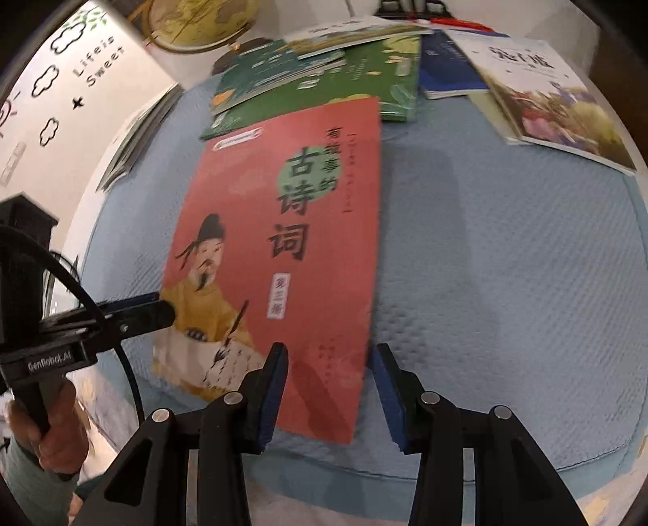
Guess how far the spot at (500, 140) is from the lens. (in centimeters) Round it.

From the viewpoint of this photo, the spot at (500, 140) is 12 cm away.

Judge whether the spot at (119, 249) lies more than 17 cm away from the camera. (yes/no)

Yes

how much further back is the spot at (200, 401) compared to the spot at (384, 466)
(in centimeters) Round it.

In this image, the spot at (200, 401) is behind the spot at (384, 466) by roughly 4 cm.

